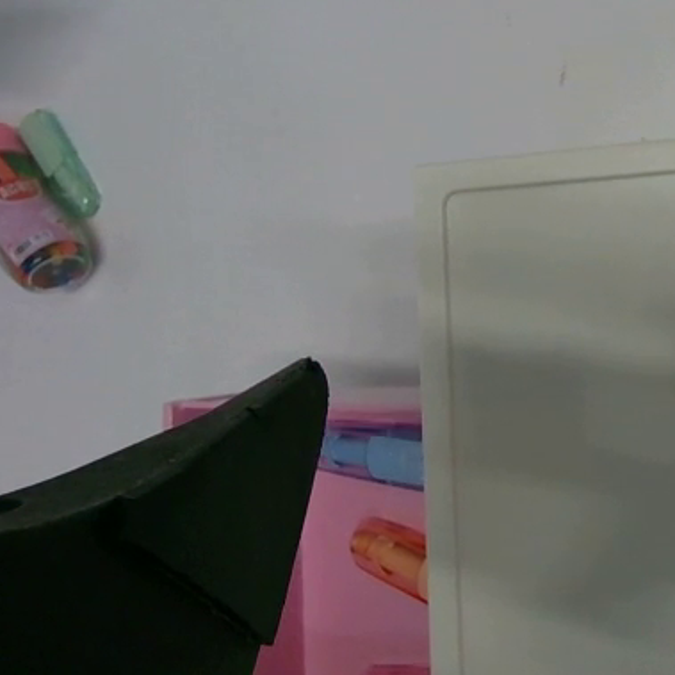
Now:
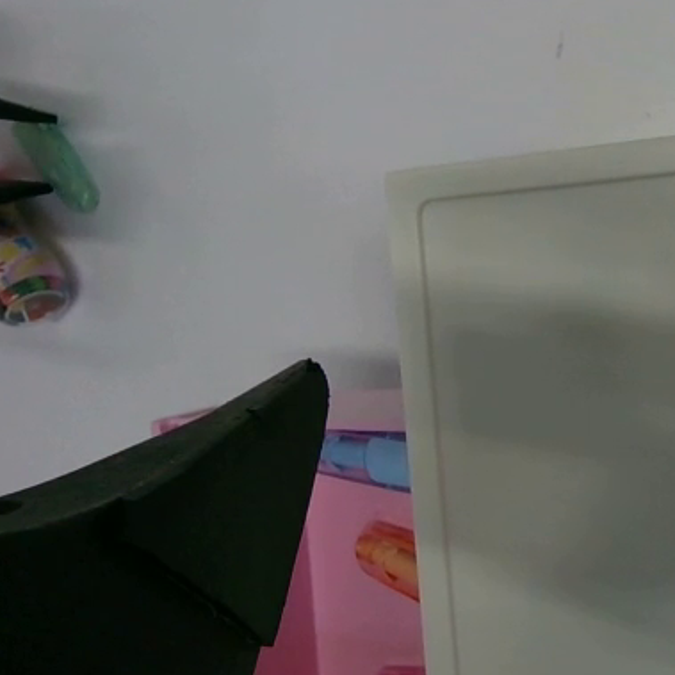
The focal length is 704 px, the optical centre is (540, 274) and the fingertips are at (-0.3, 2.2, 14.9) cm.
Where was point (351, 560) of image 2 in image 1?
[346, 555]
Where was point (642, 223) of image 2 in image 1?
[649, 219]
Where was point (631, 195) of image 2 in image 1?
[640, 192]
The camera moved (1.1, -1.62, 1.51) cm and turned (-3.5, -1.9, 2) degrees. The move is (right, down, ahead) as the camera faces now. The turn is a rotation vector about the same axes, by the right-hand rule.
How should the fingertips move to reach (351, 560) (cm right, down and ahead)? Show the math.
In image 1: (346, 555)
Lens distortion: small
Without the rotation = (346, 555) rotated by (3.5, 1.9, -2) degrees = (384, 510)
Disparity in y = 510 - 560 = -50 px
Pixels from centre = 510 - 274 = 236 px
Depth = (focal length * move down - pixels from centre * move ahead) / disparity = (704 * (-1.62) - 236 * 1.51) / (-50) = (-1140.48 - 356.36) / (-50) = -1496.84 / (-50) = 29.9 cm
Right of the camera = (x - centre x) * depth / focal length = (351 - 540) * 29.9 / 704 = -8.0 cm
Down from the camera = (y - centre y) * depth / focal length = (560 - 274) * 29.9 / 704 = 12.1 cm
From the fingertips = (right, down, depth) - fingertips = (-8.0, 12.1, 29.9) - (-0.3, 2.2, 14.9) = (-7.7, 9.9, 15.0) cm
Between the fingers? no
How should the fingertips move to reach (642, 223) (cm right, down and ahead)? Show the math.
In image 1: (649, 219)
Lens distortion: small
Without the rotation = (649, 219) rotated by (3.5, 1.9, -2) degrees = (671, 171)
Disparity in y = 171 - 223 = -52 px
Pixels from centre = 171 - 274 = -103 px
Depth = (focal length * move down - pixels from centre * move ahead) / disparity = (704 * (-1.62) - (-103) * 1.51) / (-52) = (-1140.48 - (-155.53)) / (-52) = -984.95 / (-52) = 18.9 cm
Right of the camera = (x - centre x) * depth / focal length = (642 - 540) * 18.9 / 704 = 2.7 cm
Down from the camera = (y - centre y) * depth / focal length = (223 - 274) * 18.9 / 704 = -1.4 cm
From the fingertips = (right, down, depth) - fingertips = (2.7, -1.4, 18.9) - (-0.3, 2.2, 14.9) = (3.0, -3.6, 4.0) cm
Between the fingers? no
